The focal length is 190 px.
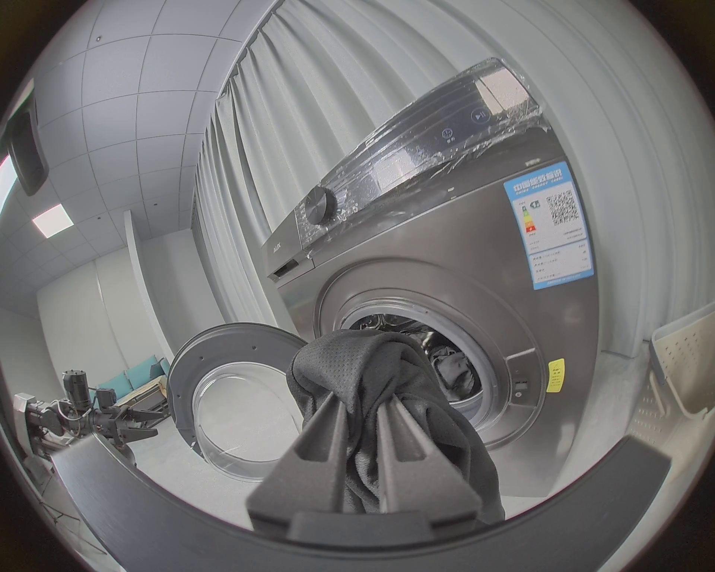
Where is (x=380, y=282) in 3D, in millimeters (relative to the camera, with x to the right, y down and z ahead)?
(34, -5, 287)

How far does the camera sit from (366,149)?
0.703 feet

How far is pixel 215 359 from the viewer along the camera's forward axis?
35.0 centimetres

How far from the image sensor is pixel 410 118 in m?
0.168

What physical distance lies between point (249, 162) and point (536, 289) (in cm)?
170.5

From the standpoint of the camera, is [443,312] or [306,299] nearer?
[443,312]

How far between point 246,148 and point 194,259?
131.16 inches

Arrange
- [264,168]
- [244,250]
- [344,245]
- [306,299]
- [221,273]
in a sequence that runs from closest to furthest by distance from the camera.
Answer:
[344,245] < [306,299] < [264,168] < [244,250] < [221,273]

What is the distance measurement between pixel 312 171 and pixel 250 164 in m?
0.699

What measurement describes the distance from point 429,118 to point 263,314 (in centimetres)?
157.5

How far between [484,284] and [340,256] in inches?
8.04

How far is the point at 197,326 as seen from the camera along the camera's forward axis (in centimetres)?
308.4

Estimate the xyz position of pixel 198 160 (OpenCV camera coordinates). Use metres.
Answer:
(-2.074, -1.623, 1.782)

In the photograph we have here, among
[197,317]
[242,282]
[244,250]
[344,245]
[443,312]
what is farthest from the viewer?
[197,317]

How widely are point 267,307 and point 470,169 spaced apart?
1443mm

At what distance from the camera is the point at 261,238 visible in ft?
4.179

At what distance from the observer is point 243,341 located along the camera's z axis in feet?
1.227

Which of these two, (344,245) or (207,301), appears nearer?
(344,245)

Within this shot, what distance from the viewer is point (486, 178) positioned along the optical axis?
148 mm

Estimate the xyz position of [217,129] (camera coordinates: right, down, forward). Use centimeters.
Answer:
(-126.2, -140.2, 118.9)

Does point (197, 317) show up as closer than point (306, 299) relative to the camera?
No

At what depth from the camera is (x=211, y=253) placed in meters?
2.023

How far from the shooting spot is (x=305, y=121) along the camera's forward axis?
2.581 ft
